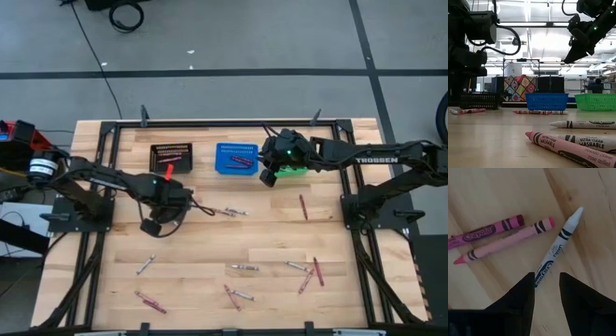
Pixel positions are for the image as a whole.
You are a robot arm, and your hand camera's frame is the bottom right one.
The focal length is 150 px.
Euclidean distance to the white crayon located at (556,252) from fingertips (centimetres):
2
